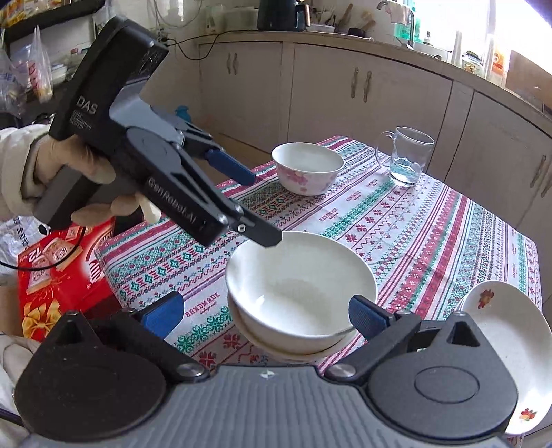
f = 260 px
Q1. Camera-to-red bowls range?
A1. not in frame

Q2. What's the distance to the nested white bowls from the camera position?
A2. 21.8 centimeters

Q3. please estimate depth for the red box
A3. 40.3 centimeters

